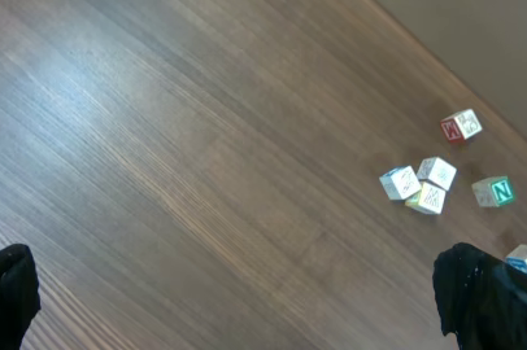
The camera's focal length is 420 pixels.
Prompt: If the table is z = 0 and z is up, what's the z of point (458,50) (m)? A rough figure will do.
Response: roughly 0.03 metres

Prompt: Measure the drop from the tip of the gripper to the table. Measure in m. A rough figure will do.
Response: roughly 0.38 metres

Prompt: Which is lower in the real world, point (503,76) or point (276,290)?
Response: point (276,290)

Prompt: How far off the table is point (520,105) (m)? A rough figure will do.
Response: roughly 0.03 metres

